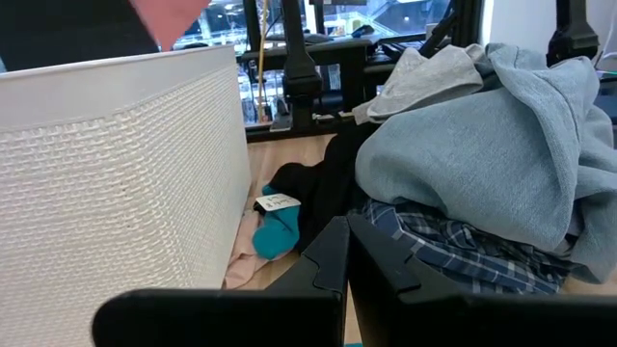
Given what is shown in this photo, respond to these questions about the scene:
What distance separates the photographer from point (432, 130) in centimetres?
29.2

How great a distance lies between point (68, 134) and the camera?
0.168 meters

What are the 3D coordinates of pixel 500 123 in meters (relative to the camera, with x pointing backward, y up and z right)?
(-0.265, 0.046, 0.162)

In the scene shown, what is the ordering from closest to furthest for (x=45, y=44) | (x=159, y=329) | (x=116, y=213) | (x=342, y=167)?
(x=159, y=329) → (x=116, y=213) → (x=342, y=167) → (x=45, y=44)

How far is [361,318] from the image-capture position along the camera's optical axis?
0.087m

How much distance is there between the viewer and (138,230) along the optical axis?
0.665 feet

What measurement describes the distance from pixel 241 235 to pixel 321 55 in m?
1.045

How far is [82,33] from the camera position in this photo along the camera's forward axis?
3.214 m

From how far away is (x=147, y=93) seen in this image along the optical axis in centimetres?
19.5

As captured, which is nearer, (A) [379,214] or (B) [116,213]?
(B) [116,213]

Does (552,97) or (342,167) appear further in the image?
(342,167)

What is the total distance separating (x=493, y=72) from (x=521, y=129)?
0.095m

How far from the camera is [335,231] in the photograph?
88mm

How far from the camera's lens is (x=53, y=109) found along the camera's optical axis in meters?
0.161

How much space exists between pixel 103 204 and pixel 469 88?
0.343 m

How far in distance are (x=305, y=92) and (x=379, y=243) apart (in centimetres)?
65.7

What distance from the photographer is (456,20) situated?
0.714 metres

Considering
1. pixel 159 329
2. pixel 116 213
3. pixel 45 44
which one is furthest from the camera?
pixel 45 44

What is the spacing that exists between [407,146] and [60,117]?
26.3 centimetres

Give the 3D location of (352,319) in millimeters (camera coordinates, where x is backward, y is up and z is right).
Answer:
(-280, -128, 37)

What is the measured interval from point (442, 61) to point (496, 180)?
0.170 m

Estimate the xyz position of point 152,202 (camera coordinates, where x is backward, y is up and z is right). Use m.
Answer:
(-0.203, -0.017, -0.104)

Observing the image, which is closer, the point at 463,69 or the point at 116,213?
the point at 116,213
